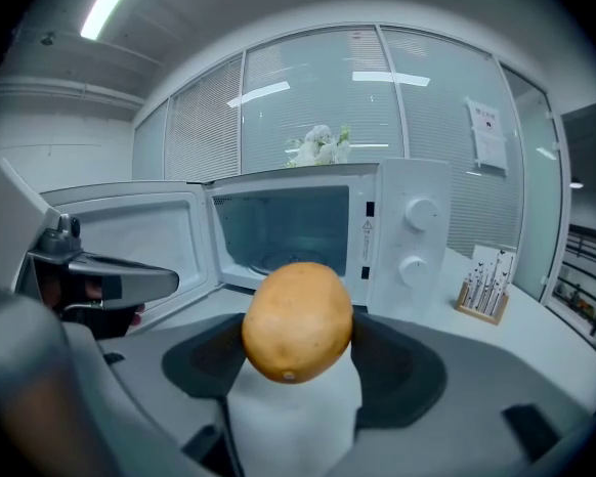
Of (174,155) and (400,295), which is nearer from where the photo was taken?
(400,295)

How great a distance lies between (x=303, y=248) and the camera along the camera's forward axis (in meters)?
0.51

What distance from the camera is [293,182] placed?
0.25 meters

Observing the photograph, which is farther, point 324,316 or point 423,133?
point 423,133

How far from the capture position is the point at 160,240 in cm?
22.7

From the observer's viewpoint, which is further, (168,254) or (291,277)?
(168,254)

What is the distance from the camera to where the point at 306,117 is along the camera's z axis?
0.82 metres

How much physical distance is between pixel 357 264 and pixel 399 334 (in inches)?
7.87

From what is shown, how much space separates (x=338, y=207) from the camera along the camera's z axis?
489mm

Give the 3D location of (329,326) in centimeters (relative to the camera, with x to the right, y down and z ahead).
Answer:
(1.5, 4.2, 6.8)

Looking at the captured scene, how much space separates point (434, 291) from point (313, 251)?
0.34 m

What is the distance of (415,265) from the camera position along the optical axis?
0.571ft

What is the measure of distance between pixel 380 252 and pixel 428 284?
0.09 metres

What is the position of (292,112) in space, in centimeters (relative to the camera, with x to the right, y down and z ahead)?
(-3.6, -82.1, 83.7)

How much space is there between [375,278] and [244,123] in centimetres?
126.8

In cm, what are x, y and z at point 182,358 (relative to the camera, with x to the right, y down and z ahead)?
(-4.1, 4.3, 3.9)

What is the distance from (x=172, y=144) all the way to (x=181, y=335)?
6.472 feet

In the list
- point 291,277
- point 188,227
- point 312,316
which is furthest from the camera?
point 188,227

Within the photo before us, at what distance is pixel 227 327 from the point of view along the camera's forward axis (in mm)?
68

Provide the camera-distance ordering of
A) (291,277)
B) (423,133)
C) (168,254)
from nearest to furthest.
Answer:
(291,277)
(168,254)
(423,133)

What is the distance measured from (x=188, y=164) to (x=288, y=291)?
163.5 cm

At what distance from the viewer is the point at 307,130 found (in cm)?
84.2

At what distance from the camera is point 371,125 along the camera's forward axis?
0.73m
